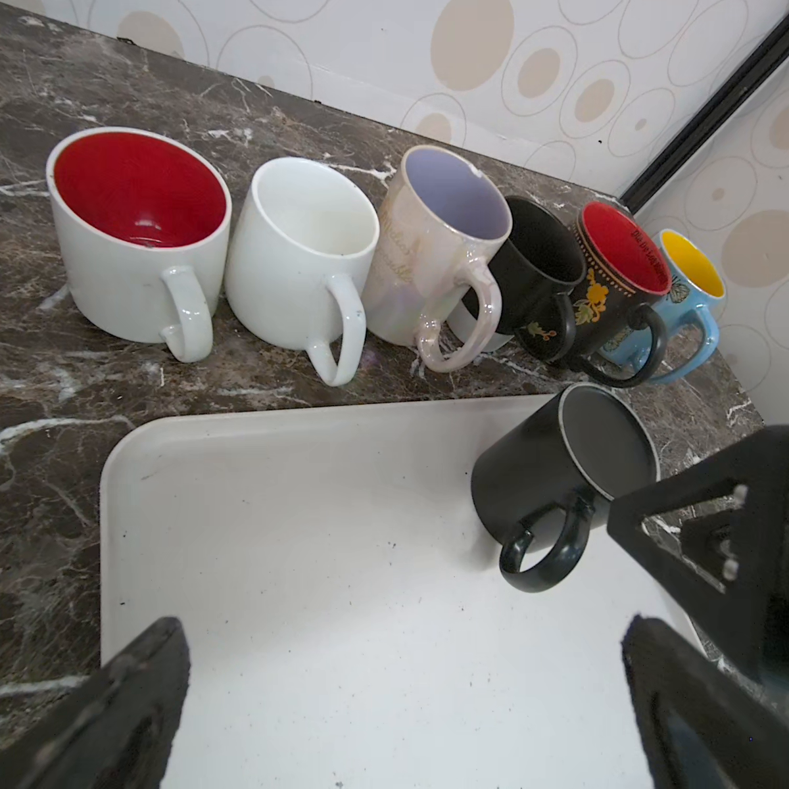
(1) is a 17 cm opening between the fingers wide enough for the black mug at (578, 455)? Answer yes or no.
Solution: Yes.
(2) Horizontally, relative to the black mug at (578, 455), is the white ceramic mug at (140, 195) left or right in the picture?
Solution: left
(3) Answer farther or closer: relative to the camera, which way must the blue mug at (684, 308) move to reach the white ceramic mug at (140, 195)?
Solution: closer
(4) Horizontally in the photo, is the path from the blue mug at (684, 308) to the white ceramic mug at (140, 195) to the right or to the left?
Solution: left
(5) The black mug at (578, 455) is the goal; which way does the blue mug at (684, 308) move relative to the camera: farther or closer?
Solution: closer
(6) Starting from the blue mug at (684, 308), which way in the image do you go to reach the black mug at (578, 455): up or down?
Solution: down
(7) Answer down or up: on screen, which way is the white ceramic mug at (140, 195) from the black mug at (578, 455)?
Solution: up
